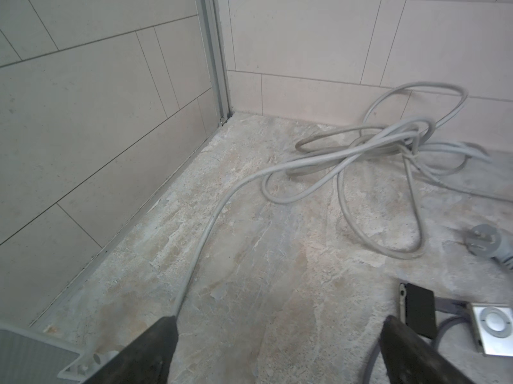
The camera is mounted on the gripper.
* **the round control wheel lateral side vs the fingertips:** right
* **end effector advance needed to reach the round control wheel:** 5.8 cm
